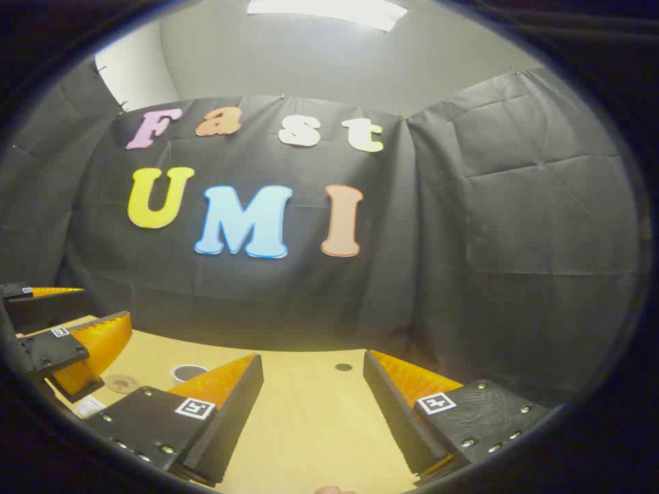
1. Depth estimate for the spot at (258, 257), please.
Approx. 77.5 cm.
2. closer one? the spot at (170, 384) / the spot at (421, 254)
The spot at (170, 384).
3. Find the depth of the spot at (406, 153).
Approx. 95.7 cm.
